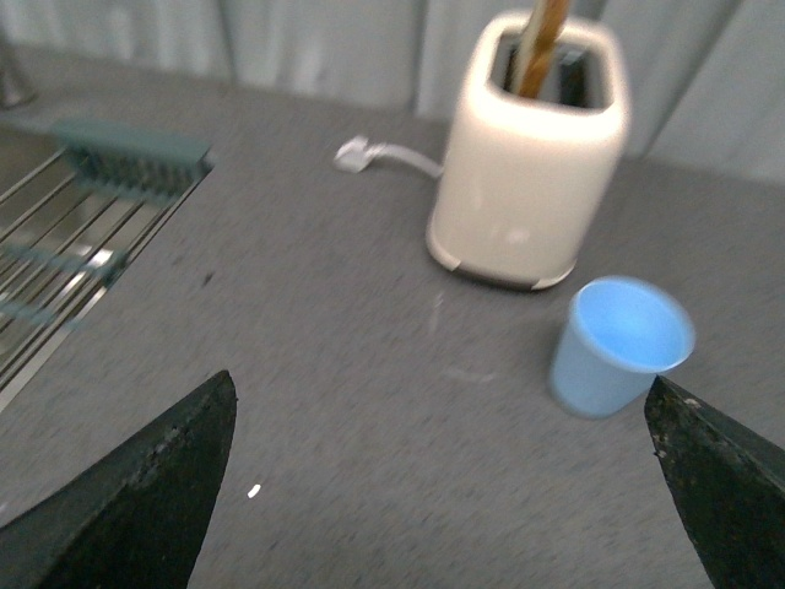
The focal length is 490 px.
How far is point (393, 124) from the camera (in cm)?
64.5
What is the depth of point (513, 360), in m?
0.40
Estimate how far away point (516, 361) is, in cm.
39.9
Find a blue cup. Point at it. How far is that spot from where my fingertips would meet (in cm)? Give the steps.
Where the fingertips would meet: pixel (441, 390), depth ≈ 10.2 cm
Blue cup: pixel (628, 331), depth ≈ 36.9 cm
Ahead = object depth − fingertip depth = 36.9 − 10.2 = 26.7 cm
Right of the fingertips ≈ 16.9 cm
Down from the fingertips ≈ 0.4 cm
Total distance = √(ahead² + right² + down²) = √(26.7² + 16.9² + 0.4²) = 31.6 cm
